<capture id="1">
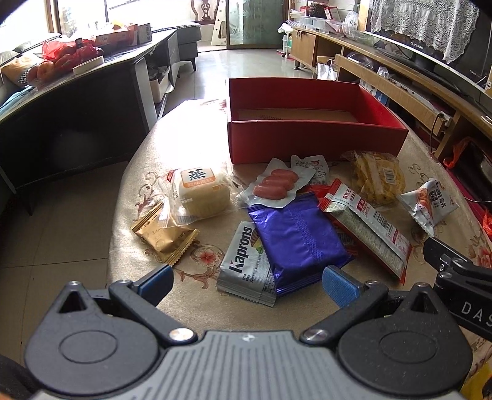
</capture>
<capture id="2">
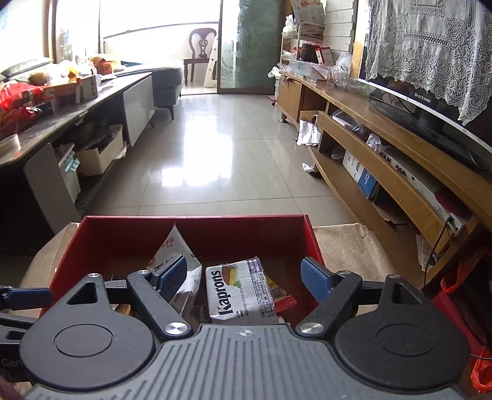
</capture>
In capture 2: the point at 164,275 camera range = 10 cm
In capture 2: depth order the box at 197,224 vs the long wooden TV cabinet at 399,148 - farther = the long wooden TV cabinet
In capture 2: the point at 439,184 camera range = 38 cm
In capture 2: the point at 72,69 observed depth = 62 cm
